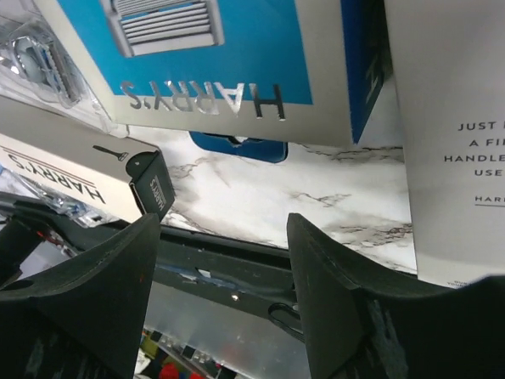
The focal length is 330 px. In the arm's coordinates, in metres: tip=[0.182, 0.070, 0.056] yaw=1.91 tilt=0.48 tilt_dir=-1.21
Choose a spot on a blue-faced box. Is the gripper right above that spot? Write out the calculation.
Blue-faced box: pixel (199, 48)
Going straight down, the gripper lands at: (236, 198)
Offset right in the picture ≈ -0.010 m
Offset up in the picture ≈ 0.074 m
Picture right, in the arm's axes = (cos(yaw), sin(yaw)) = (cos(1.91), sin(1.91)) = (-0.333, 0.943)
Picture up, in the arm's axes = (-sin(yaw), cos(yaw)) = (-0.943, -0.333)
Move = offset right × picture right + offset up × picture up = -0.010 × (-0.333, 0.943) + 0.074 × (-0.943, -0.333) = (-0.066, -0.034) m
Target = tip + move = (0.182, 0.070) + (-0.066, -0.034) = (0.116, 0.036) m
Distance to move = √((-0.066)² + (-0.034)²) = 0.074 m
Lined up (within 0.02 m)? 0.074 ≥ 0.02, so no
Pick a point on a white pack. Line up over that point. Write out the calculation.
White pack: pixel (454, 124)
Going straight down, the gripper lands at: (236, 198)
Offset right in the picture ≈ 0.063 m
Offset up in the picture ≈ 0.071 m
Picture right, in the arm's axes = (cos(yaw), sin(yaw)) = (cos(1.91), sin(1.91)) = (-0.333, 0.943)
Picture up, in the arm's axes = (-sin(yaw), cos(yaw)) = (-0.943, -0.333)
Move = offset right × picture right + offset up × picture up = 0.063 × (-0.333, 0.943) + 0.071 × (-0.943, -0.333) = (-0.088, 0.036) m
Target = tip + move = (0.182, 0.070) + (-0.088, 0.036) = (0.094, 0.106) m
Distance to move = √((-0.088)² + 0.036²) = 0.095 m
Lined up before moving (within 0.02 m)? 0.095 ≥ 0.02, so no
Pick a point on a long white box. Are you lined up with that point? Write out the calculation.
Long white box: pixel (55, 172)
Going straight down, the gripper lands at: (236, 198)
Offset right in the picture ≈ -0.147 m
Offset up in the picture ≈ -0.056 m (measured parallel to the ground, though from here the point appears above the landing spot)
Picture right, in the arm's axes = (cos(yaw), sin(yaw)) = (cos(1.91), sin(1.91)) = (-0.333, 0.943)
Picture up, in the arm's axes = (-sin(yaw), cos(yaw)) = (-0.943, -0.333)
Move = offset right × picture right + offset up × picture up = -0.147 × (-0.333, 0.943) + (-0.056) × (-0.943, -0.333) = (0.102, -0.120) m
Target = tip + move = (0.182, 0.070) + (0.102, -0.120) = (0.284, -0.050) m
Distance to move = √(0.102² + (-0.120)²) = 0.157 m
Lined up (within 0.02 m)? 0.157 ≥ 0.02, so no
